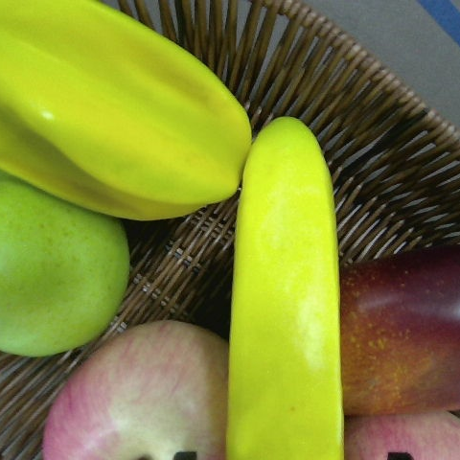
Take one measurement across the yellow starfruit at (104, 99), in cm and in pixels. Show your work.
Physical size ≈ 6.2 cm
Edge pixels: (57, 196), (141, 24)
Apparent size = √((141 − 57)² + (196 − 24)²) = 191 px
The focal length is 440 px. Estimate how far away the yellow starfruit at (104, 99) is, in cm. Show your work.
Depth = focal length × physical size ÷ apparent size = 440 × 6.2 ÷ 191 = 14.3 cm
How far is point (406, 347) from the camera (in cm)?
15.8
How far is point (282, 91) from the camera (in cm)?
19.1
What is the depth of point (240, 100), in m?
0.198
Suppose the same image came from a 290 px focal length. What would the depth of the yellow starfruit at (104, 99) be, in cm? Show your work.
Depth = focal length × physical size ÷ apparent size = 290 × 6.2 ÷ 191 = 9.4 cm
